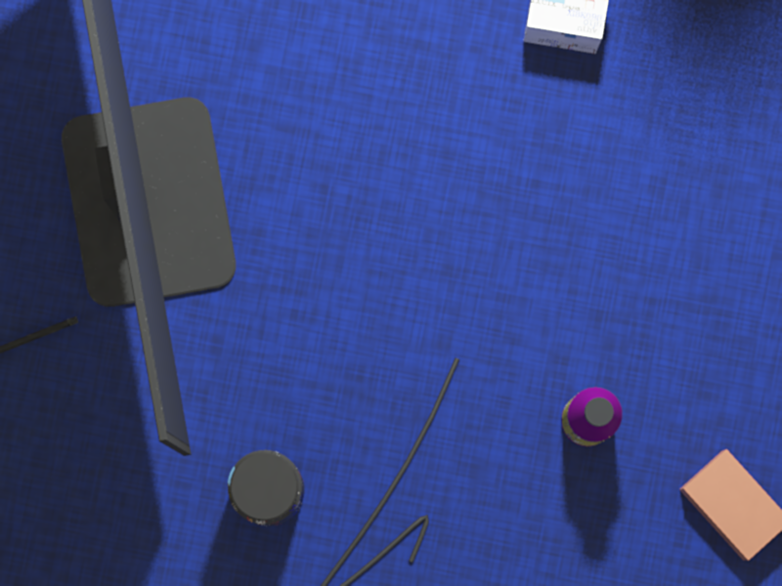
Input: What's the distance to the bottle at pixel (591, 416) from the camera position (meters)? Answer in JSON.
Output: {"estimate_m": 3.12}
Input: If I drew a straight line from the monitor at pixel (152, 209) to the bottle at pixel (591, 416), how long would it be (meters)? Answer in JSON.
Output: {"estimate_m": 0.57}
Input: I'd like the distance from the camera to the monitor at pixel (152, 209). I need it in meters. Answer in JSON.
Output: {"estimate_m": 3.31}
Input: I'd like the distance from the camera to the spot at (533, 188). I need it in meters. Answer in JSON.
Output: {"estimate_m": 3.32}
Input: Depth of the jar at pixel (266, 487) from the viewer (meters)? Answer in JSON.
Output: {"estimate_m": 3.14}
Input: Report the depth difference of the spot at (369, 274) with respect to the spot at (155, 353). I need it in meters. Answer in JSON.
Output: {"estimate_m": 0.44}
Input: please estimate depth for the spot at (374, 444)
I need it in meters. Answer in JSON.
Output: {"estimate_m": 3.30}
